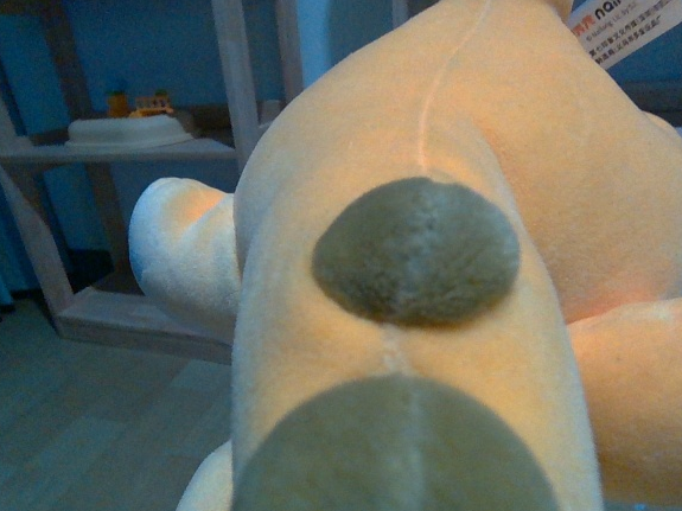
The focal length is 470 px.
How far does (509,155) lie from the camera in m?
0.094

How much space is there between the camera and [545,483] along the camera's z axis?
0.177 ft

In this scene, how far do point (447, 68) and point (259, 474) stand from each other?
3.43 inches

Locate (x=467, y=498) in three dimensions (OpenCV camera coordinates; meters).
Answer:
(0.014, 0.027, 0.052)

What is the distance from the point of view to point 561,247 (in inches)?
3.76

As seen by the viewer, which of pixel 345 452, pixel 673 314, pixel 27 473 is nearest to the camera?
pixel 345 452

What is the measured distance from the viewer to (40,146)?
106.4cm

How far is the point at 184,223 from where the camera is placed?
0.134m

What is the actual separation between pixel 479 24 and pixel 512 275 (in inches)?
3.16

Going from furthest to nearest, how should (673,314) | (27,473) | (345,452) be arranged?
(27,473) → (673,314) → (345,452)

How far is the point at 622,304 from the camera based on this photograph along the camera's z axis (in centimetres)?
10.2

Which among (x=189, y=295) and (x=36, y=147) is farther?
(x=36, y=147)

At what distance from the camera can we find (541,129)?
0.097 m

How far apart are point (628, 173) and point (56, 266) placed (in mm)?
1332

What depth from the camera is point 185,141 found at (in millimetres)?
969

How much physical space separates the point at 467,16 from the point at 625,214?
0.062 meters

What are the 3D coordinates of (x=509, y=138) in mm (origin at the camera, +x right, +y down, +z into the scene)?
(34, -23, 94)

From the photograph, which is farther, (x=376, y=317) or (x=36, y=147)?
(x=36, y=147)

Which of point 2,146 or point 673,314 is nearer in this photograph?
point 673,314

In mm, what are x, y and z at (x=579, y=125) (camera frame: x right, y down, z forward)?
(51, -28, 100)

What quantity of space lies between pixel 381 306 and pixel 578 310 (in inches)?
2.33

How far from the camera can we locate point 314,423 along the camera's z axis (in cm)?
5.8
